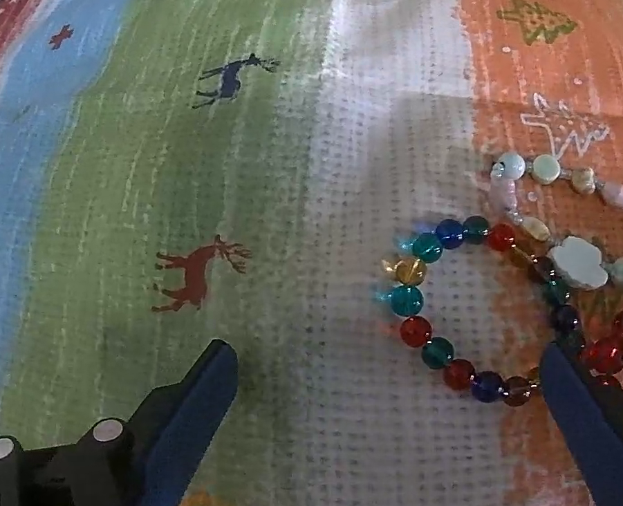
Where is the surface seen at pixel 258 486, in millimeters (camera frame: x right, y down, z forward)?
(-18, 69, 113)

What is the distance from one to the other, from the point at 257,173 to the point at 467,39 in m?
0.116

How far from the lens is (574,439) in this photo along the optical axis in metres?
0.077

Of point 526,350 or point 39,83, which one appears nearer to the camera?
point 526,350

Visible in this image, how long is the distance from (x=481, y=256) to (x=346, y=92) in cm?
8.4

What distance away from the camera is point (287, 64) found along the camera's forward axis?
0.555 feet

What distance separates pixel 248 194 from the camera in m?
0.148

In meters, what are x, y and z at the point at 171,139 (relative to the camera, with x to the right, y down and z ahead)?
(-0.058, -0.044, 0.161)

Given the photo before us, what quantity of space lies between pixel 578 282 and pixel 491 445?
0.063 metres

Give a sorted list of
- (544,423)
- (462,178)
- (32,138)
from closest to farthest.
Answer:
(544,423), (462,178), (32,138)

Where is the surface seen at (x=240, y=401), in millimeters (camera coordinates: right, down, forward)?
(-23, 45, 123)

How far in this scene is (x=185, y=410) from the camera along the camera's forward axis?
0.285 feet

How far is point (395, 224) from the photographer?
0.140 meters

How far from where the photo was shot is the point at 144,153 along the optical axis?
0.161 m

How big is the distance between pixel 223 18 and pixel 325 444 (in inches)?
7.53

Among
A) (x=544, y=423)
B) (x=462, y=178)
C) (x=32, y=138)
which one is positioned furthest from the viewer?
(x=32, y=138)

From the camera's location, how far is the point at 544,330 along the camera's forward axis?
12.3 cm

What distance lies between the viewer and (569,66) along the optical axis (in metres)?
0.160

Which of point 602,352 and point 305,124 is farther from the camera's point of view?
point 305,124

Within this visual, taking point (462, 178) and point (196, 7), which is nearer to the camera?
point (462, 178)

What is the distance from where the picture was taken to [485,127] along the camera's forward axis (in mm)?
152

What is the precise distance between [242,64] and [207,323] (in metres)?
0.110

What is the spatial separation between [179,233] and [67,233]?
0.054 metres
